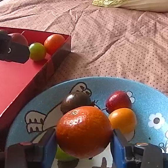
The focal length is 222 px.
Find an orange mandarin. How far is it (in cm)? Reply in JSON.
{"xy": [83, 131], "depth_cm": 12.3}
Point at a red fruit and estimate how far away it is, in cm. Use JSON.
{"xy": [117, 100], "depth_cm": 26.6}
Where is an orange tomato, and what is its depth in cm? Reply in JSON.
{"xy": [123, 119], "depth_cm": 24.1}
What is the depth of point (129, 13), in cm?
46.7
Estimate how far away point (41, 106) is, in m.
0.275
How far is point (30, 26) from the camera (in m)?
0.473
